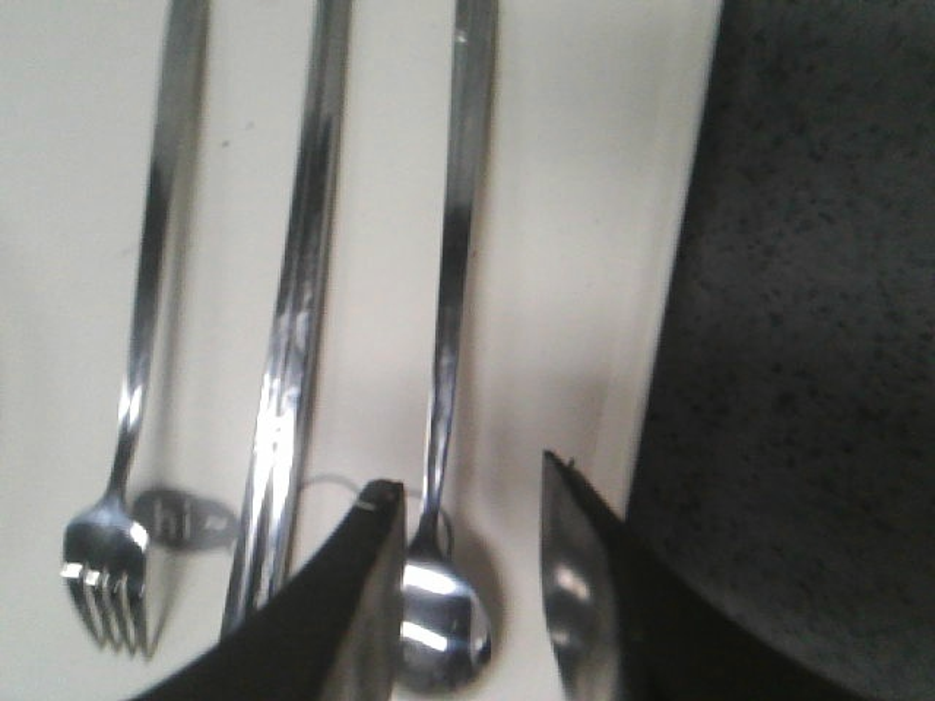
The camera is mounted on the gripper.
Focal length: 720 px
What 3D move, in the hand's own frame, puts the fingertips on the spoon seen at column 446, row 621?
left: 0.7 cm, down: 5.7 cm and forward: 4.2 cm
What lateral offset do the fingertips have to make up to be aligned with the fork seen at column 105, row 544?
left: 9.4 cm
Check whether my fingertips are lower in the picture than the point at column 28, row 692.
no
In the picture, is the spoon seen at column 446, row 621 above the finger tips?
no
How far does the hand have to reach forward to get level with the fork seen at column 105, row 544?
around 5.4 cm
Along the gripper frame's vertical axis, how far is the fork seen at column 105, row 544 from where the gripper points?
down: 4.3 cm
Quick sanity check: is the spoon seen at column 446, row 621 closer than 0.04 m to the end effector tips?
no
